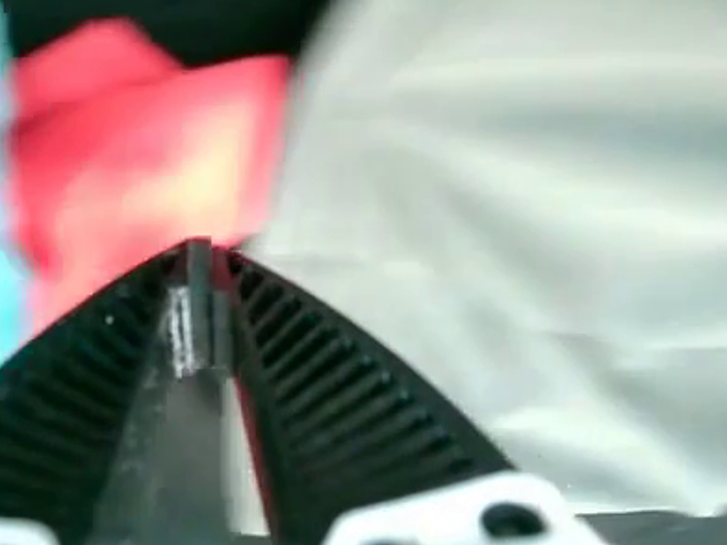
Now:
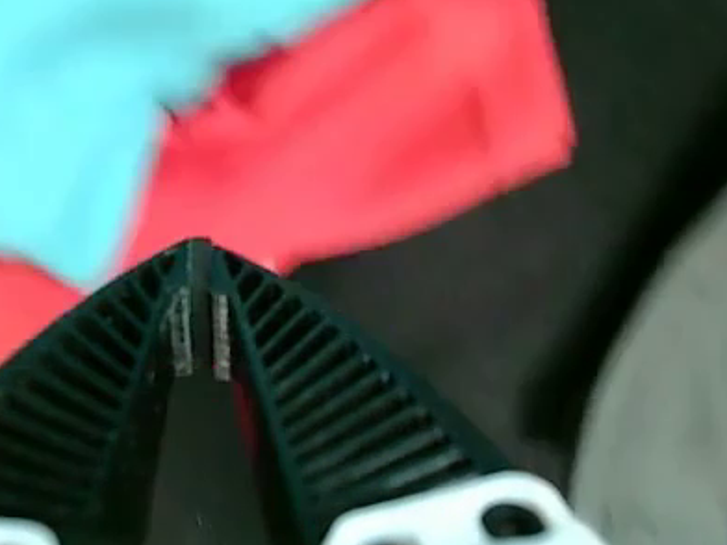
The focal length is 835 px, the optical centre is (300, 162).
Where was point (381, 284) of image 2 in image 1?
hidden
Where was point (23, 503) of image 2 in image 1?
on the gripper
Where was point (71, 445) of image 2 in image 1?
on the gripper
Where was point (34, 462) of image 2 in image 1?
on the gripper
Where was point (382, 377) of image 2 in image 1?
on the gripper
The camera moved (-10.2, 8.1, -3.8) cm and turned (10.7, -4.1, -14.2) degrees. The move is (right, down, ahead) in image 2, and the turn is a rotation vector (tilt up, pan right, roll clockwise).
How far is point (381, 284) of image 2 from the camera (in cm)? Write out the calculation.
In image 1: hidden, so can't triangulate
Estimated depth ≈ 24.6 cm
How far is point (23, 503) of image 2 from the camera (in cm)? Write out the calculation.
In image 1: it moves with the camera, so can't triangulate
Estimated depth ≈ 7.9 cm
